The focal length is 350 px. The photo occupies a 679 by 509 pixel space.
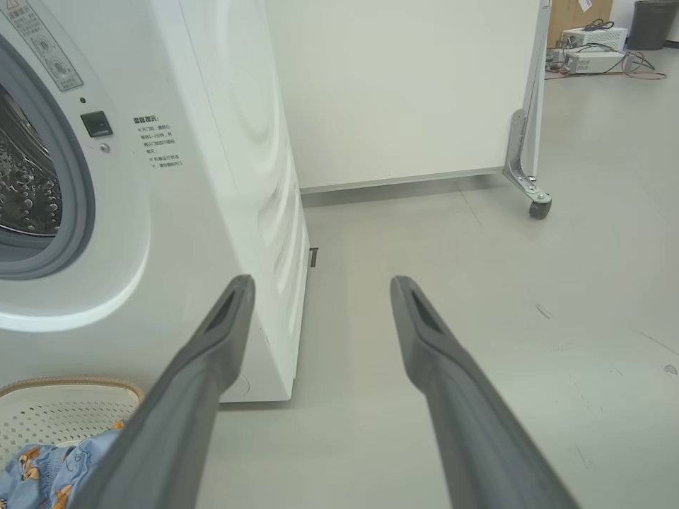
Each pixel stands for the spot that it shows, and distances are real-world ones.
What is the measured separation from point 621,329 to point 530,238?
0.294 m

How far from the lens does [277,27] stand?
783mm

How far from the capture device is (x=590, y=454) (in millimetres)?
446

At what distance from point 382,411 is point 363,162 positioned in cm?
66.7

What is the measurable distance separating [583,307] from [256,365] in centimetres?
59.4

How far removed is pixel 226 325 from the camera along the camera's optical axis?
84 millimetres

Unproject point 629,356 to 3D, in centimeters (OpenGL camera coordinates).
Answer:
(45.7, -16.2, -56.1)

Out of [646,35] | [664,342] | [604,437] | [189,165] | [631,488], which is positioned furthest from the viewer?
[646,35]

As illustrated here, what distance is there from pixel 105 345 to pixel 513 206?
3.206 feet

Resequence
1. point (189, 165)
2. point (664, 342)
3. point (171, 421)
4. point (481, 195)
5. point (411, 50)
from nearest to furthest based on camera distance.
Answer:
point (171, 421) < point (189, 165) < point (664, 342) < point (411, 50) < point (481, 195)

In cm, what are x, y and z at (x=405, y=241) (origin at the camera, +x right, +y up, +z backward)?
(16.3, 3.3, -89.3)

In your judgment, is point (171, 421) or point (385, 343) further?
point (385, 343)

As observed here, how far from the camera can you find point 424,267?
0.799 meters

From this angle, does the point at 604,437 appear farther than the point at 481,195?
No

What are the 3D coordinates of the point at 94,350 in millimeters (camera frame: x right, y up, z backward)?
(-336, -130, -435)

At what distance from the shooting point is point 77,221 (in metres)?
0.348

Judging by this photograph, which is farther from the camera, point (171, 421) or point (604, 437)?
point (604, 437)

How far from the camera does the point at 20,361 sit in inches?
17.78

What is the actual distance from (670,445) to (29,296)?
2.805 ft

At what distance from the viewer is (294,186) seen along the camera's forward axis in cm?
75.6

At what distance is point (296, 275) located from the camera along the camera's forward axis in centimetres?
66.7

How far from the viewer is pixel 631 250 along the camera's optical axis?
2.530 feet

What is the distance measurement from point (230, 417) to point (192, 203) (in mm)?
380
